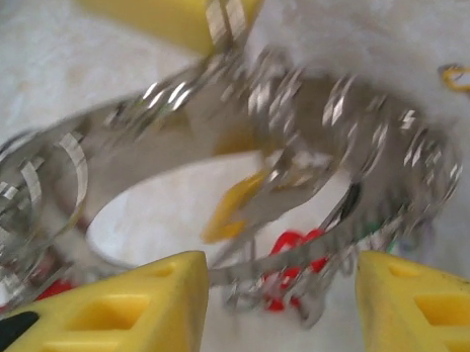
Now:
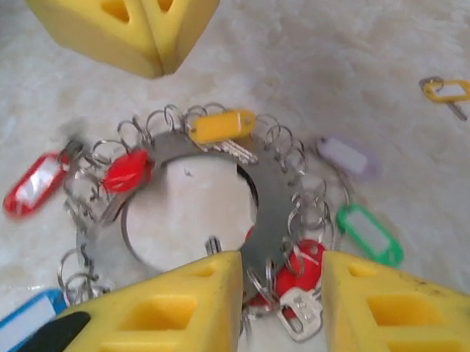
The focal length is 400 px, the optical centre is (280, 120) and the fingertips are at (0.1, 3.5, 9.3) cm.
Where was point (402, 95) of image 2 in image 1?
[420, 82]
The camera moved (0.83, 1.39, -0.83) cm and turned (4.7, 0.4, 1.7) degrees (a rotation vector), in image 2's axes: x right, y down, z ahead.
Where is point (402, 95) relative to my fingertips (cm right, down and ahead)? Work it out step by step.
In image 1: (420, 82)
Lens distortion: small
Without the rotation = (420, 82) rotated by (-4.7, -0.4, -1.7) degrees = (416, 111)
Shift in y = 111 - 95 = 16 px
Pixels from centre = 111 - 120 = -9 px
Depth = (focal length · move down - pixels from centre · move ahead) / shift = (400 · 1.39 - (-9) · (-0.83)) / 16 = (556 - 7.47) / 16 = 548.53 / 16 = 34.3 cm
Right of the camera = (x - centre x) · depth / focal length = (402 - 280) · 34.3 / 400 = 10.5 cm
Down from the camera = (y - centre y) · depth / focal length = (95 - 120) · 34.3 / 400 = -2.1 cm
From the fingertips = (right, down, depth) - fingertips = (10.5, -2.1, 34.3) - (0.1, 3.5, 9.3) = (10.4, -5.6, 25.0) cm
Between the fingers? no
